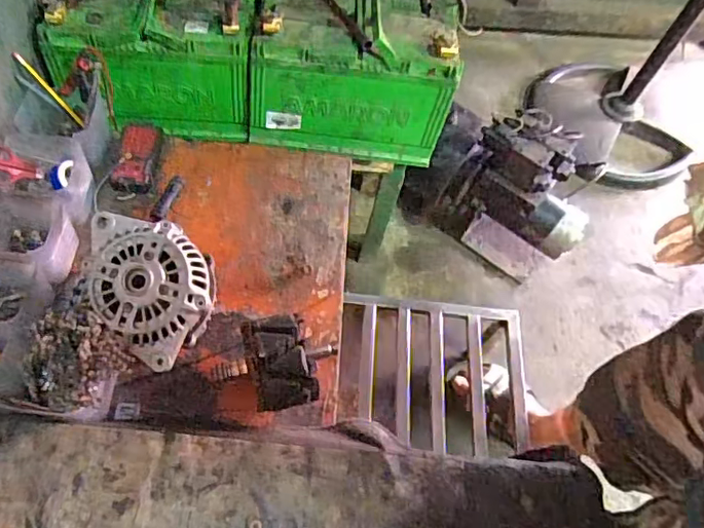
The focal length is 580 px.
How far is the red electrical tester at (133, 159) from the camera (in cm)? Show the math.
Opposite edges: (146, 124), (128, 194)
Physical size ≈ 10.4 cm
Size in pixels = sqrt((146 - 128)^2 + (194 - 124)^2) = 72 px
Depth = focal length * physical size / size in pixels = 580 * 10.4 / 72 = 83.8 cm
